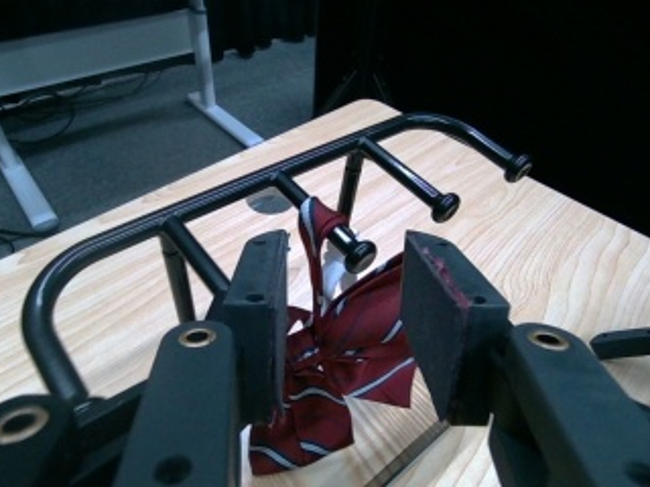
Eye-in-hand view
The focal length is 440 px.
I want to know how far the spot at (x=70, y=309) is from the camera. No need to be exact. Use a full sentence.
The spot at (x=70, y=309) appears at a camera distance of 33 cm.

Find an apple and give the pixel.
I can't find the apple in this picture.

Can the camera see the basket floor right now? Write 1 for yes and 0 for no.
0

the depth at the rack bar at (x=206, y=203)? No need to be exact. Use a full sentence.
The distance from the camera to the rack bar at (x=206, y=203) comes out to 15 cm.

